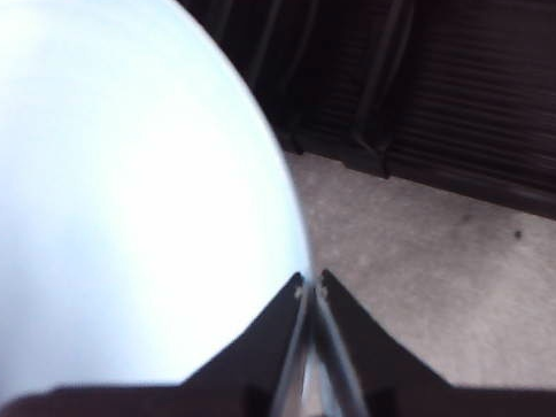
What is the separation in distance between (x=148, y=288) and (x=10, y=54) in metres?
0.09

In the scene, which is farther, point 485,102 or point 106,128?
point 485,102

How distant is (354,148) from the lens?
0.24m

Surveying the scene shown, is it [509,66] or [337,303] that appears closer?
[337,303]

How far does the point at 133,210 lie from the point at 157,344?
4.3 cm

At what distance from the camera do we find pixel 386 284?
263mm

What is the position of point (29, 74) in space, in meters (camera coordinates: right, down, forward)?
(-0.078, -0.043, 0.168)

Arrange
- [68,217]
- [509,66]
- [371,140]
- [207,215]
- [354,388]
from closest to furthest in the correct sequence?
[354,388], [207,215], [68,217], [371,140], [509,66]

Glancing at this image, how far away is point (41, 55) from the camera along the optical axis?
16.4cm

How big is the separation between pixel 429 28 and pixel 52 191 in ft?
0.62

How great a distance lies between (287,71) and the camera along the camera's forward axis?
25.1cm

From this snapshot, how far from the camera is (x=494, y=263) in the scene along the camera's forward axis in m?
0.24

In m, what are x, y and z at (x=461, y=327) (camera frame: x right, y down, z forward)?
(0.088, 0.057, 0.247)

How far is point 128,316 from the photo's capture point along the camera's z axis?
0.575 ft

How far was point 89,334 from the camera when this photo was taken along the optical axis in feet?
0.60

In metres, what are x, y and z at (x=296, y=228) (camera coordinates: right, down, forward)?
(0.005, 0.005, 0.129)

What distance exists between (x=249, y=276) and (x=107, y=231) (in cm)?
5.5

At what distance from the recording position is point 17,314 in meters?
0.19

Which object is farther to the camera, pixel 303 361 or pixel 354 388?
pixel 303 361

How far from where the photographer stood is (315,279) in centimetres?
12.4

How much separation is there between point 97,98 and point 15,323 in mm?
88

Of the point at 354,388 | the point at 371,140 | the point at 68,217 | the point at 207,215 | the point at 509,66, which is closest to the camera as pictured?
the point at 354,388
